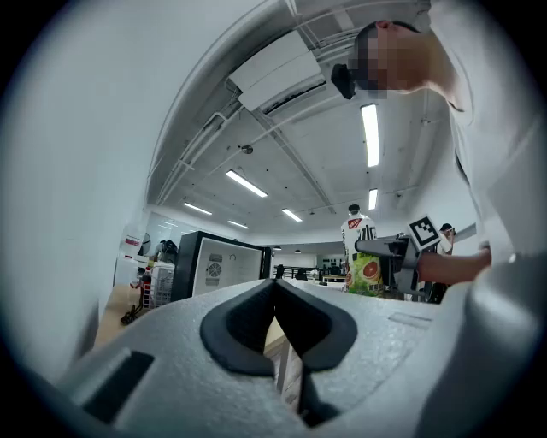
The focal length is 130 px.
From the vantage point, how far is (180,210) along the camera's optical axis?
5.036m

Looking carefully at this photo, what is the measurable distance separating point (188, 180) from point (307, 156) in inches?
169.12

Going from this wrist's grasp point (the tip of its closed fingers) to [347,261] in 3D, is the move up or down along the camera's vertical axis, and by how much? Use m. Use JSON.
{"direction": "down", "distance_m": 0.046}

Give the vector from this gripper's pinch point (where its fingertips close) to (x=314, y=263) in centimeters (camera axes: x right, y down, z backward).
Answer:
(188.5, 203.2, -543.8)

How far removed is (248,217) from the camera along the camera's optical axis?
275.86 inches

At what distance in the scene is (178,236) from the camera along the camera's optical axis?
4.720 m

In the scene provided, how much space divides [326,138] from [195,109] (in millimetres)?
2588

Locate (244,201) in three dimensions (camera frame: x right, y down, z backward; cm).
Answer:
(-127.2, -71.5, -561.5)

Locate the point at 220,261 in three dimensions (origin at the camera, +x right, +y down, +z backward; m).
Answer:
(-0.344, 0.283, -0.771)

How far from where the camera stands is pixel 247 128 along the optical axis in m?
2.357

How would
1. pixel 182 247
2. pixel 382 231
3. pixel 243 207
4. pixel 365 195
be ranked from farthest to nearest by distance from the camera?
pixel 243 207 > pixel 382 231 > pixel 365 195 > pixel 182 247

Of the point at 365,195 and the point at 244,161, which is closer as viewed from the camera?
the point at 244,161

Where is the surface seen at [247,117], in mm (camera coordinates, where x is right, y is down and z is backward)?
(-503, -1932, -2097)

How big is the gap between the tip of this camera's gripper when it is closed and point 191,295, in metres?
0.530

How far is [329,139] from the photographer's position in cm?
230.3

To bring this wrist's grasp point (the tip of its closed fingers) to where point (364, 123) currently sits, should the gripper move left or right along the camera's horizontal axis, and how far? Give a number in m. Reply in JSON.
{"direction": "right", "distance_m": 1.213}

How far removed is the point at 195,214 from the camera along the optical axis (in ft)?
18.139

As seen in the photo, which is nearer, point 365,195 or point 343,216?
point 365,195

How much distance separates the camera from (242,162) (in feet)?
11.185

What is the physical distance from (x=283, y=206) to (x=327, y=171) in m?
2.768

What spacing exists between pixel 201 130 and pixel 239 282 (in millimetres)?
2023

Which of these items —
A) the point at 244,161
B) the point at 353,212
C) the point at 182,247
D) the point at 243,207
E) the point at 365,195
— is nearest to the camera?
the point at 353,212

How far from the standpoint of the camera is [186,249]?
0.555 meters

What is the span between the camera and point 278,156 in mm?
3064

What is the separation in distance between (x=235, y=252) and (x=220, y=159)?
10.808ft

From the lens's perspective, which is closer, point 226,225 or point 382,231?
point 382,231

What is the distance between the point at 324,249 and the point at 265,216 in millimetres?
3327
